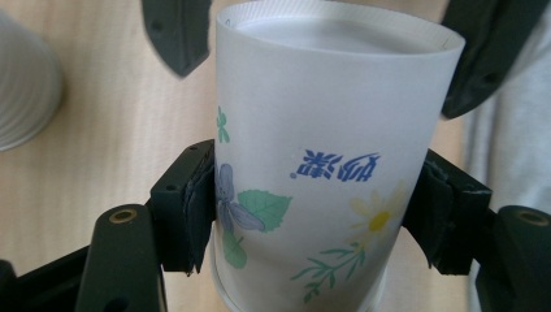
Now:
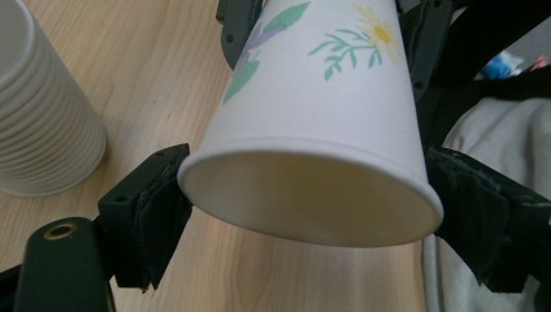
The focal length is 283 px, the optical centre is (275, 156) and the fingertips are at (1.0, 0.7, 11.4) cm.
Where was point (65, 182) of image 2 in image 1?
[22, 132]
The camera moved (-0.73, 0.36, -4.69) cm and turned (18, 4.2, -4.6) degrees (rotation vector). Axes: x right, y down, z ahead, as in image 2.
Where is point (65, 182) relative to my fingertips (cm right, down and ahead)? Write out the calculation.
In image 1: (22, 132)
Lens distortion: small
Corrected for the turn = (22, 132) rotated by (-18, -4.2, 4.6) degrees = (-22, 200)
Shift in x = -22 - 65 = -87 px
Pixels from centre = -22 - 275 = -297 px
Depth = (focal length * move right - pixels from centre * move ahead) / shift = (283 * (-0.73) - (-297) * (-4.69)) / (-87) = (-206.59 - 1392.93) / (-87) = -1599.52 / (-87) = 18.4 cm
Right of the camera = (x - centre x) * depth / focal length = (65 - 275) * 18.4 / 283 = -13.7 cm
Down from the camera = (y - centre y) * depth / focal length = (182 - 156) * 18.4 / 283 = 1.7 cm
From the fingertips = (right, down, depth) - fingertips = (-13.7, 1.7, 18.4) - (1.0, 0.7, 11.4) = (-14.7, 1.0, 7.0) cm
Between the fingers? no
